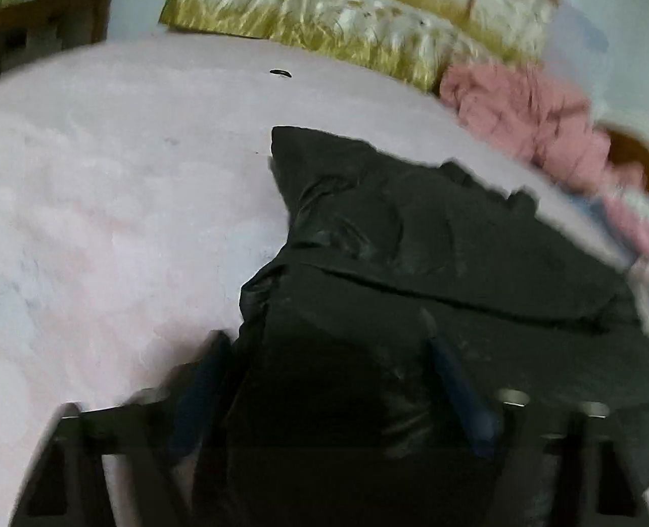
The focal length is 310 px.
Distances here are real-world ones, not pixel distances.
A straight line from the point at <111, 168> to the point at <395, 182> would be 0.248 metres long.
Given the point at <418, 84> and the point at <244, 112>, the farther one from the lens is the point at <418, 84>.
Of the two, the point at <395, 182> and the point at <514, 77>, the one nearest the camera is the point at <395, 182>.
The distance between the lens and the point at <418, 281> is 0.179 metres.
